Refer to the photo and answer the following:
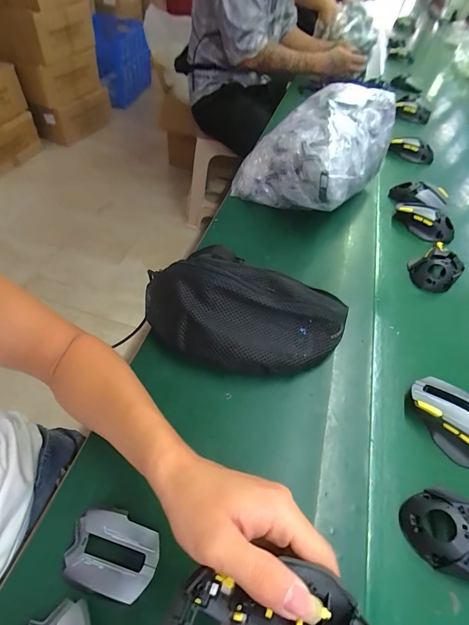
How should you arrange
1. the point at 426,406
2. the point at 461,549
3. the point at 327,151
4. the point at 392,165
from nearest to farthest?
the point at 461,549
the point at 426,406
the point at 327,151
the point at 392,165

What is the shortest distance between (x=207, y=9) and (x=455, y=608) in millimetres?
1460

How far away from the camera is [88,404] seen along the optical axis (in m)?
0.33

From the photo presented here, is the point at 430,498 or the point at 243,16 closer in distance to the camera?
the point at 430,498

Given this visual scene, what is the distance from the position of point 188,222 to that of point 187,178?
51.8 cm

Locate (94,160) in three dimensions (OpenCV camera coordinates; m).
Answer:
(-0.827, -0.897, 1.893)

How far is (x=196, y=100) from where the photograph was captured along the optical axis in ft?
4.09

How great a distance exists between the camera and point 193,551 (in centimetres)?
19.5

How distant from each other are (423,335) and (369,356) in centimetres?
89.0

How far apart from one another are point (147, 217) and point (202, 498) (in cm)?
172.1

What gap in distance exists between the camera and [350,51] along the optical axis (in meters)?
1.04

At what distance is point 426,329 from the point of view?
3.752 feet

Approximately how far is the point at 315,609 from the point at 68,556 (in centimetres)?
22.0

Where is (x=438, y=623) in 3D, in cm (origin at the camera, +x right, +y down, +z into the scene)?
(17.6, 26.7, 27.7)

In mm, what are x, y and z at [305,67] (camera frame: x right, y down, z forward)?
(240, -827, 1084)

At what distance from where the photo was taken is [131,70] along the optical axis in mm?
2247

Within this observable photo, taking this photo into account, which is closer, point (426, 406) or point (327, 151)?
point (426, 406)

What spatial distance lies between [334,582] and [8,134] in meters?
2.15

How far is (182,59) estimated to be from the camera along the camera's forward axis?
119.7 centimetres

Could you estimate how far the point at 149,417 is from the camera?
27.8cm

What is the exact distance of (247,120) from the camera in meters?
1.27

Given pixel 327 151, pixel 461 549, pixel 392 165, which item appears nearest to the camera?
pixel 461 549

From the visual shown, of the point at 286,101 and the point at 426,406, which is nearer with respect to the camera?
the point at 426,406
